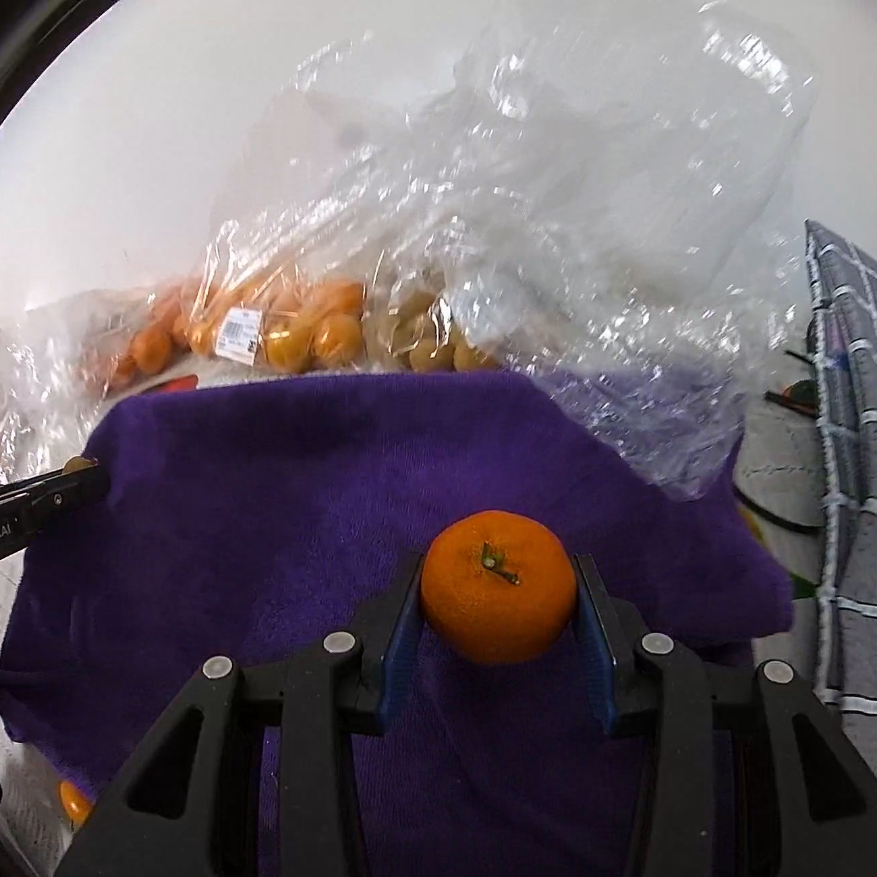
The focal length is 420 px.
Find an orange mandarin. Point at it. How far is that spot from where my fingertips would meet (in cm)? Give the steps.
Where the fingertips would meet: pixel (501, 573), depth: about 12.9 cm
Orange mandarin: pixel (497, 587), depth: about 9.9 cm
Ahead = object depth - fingertip depth = 9.9 - 12.9 = -3.0 cm
Right of the fingertips: about -0.1 cm
Down from the fingertips: about -0.5 cm
Straight-line distance = sqrt(ahead^2 + right^2 + down^2) = sqrt((-3.0)^2 + (-0.1)^2 + (-0.5)^2) = 3.0 cm
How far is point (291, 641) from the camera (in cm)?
13.1
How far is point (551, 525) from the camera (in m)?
0.16
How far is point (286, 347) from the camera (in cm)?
23.0
